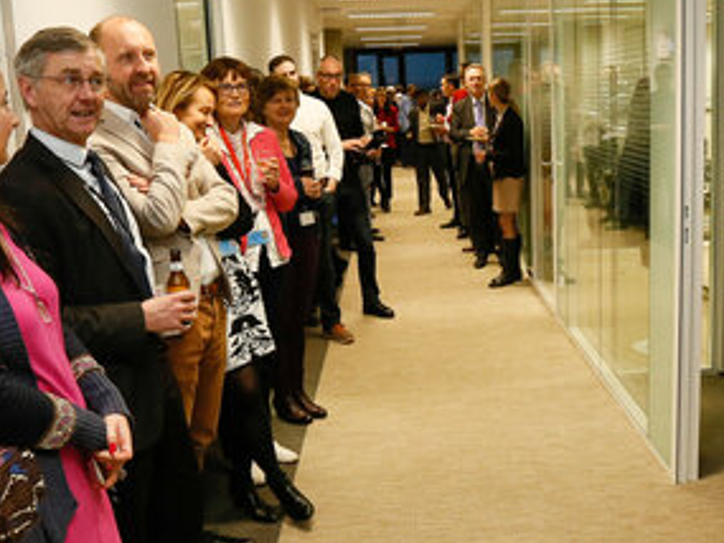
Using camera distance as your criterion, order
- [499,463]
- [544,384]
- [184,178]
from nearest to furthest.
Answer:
[184,178] → [499,463] → [544,384]

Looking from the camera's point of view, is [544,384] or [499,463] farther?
[544,384]

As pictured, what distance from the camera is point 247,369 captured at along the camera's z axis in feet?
10.9

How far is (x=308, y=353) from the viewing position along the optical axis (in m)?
5.96

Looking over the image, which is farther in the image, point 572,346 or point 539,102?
point 539,102

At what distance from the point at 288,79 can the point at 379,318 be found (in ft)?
9.27

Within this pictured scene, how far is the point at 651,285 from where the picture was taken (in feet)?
13.2

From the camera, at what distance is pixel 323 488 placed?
3.94 m

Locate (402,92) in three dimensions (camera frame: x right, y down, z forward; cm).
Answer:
(84, -336, 1576)

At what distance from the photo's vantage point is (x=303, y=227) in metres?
4.43

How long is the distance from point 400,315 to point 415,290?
915 mm

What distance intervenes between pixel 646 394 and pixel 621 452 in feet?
1.15

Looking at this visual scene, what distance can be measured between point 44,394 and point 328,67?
460 cm

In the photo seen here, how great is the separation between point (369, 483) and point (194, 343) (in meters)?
1.46

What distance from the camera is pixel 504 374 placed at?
17.8 feet

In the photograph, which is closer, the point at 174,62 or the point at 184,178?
the point at 184,178

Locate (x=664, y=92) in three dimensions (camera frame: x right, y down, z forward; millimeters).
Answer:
(1381, -814, 3680)

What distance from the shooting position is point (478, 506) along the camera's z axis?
3.67 metres

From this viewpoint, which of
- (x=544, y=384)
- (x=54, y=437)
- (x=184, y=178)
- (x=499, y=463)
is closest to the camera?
(x=54, y=437)

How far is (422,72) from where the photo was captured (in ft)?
85.0

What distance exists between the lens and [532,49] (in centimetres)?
732

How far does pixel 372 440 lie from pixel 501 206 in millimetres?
3569

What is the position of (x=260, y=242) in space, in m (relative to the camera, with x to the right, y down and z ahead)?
(-0.41, -0.13, 3.71)
